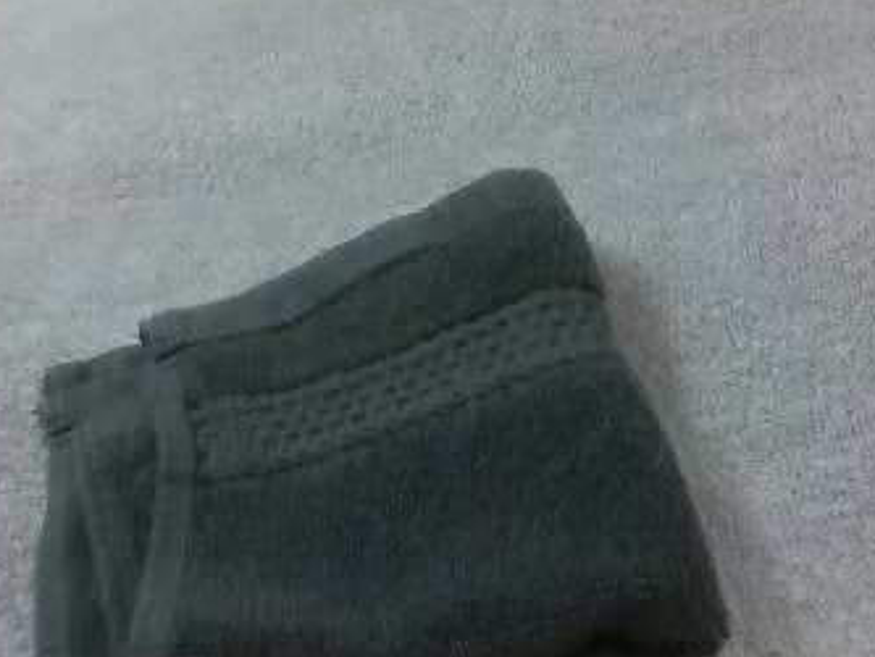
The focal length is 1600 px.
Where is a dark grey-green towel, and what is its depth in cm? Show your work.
Pixel: (377, 490)
Endpoints: (43, 539), (648, 407)
Apparent span = √((648 − 43)² + (539 − 407)²) = 619 px
Real span ≈ 13.4 cm
Distance = focal length × real span ÷ apparent span = 1600 × 13.4 ÷ 619 = 34.6 cm
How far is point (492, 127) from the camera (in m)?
0.457
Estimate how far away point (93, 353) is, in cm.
42.4
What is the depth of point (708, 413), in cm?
37.7
